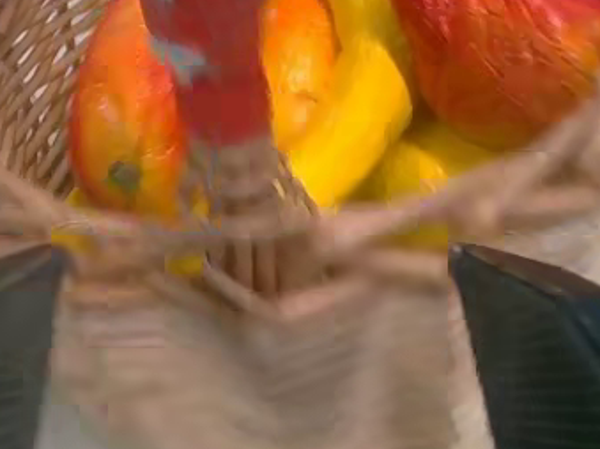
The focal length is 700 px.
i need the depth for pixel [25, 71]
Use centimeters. Close to 21.7 cm.
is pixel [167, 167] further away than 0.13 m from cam Yes.
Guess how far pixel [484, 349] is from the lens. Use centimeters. Depth: 9.6 cm.
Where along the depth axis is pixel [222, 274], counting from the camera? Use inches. I'd estimate 4.6 in.
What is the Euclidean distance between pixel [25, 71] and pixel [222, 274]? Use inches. It comes to 5.5 in.
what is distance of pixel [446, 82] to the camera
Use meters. I'd estimate 0.190 m.
